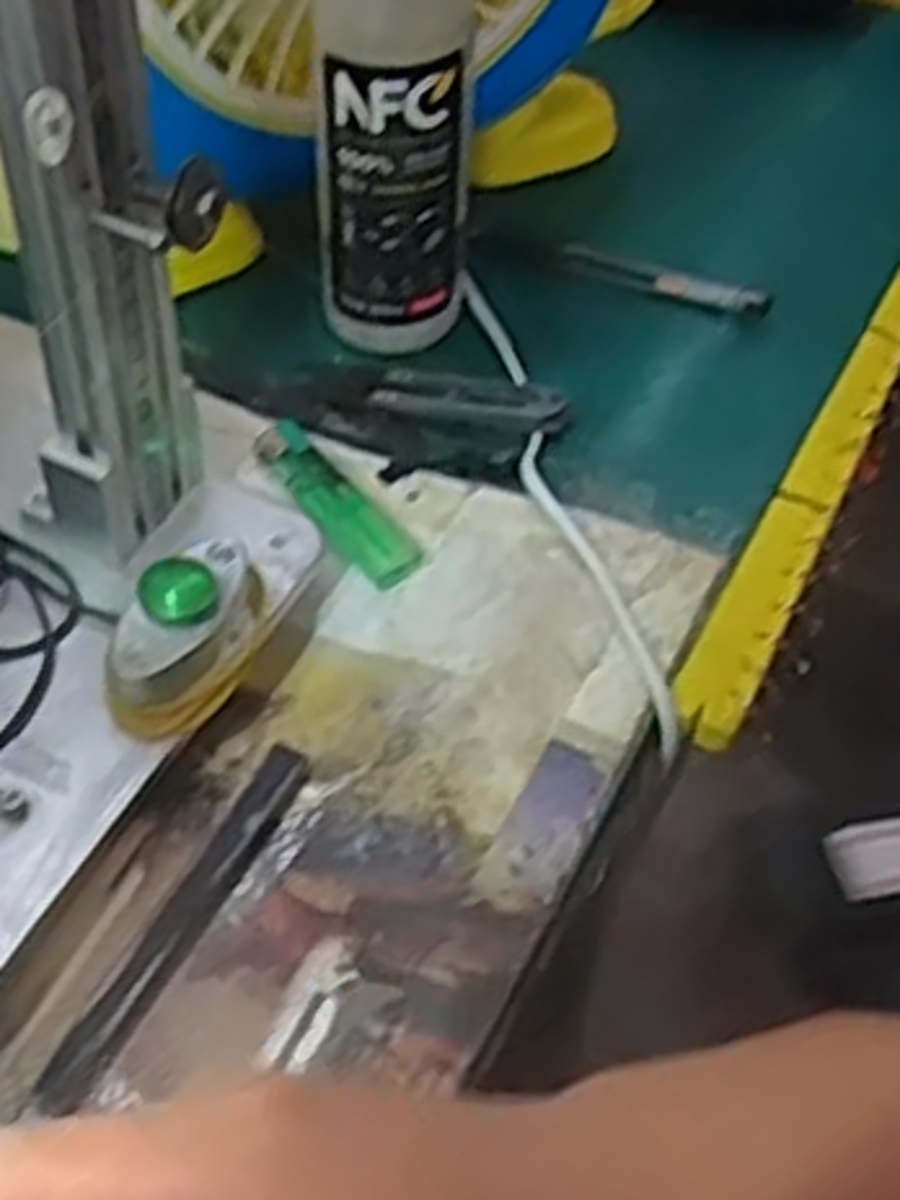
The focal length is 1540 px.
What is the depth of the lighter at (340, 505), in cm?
52.2
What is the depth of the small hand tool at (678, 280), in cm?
57.1
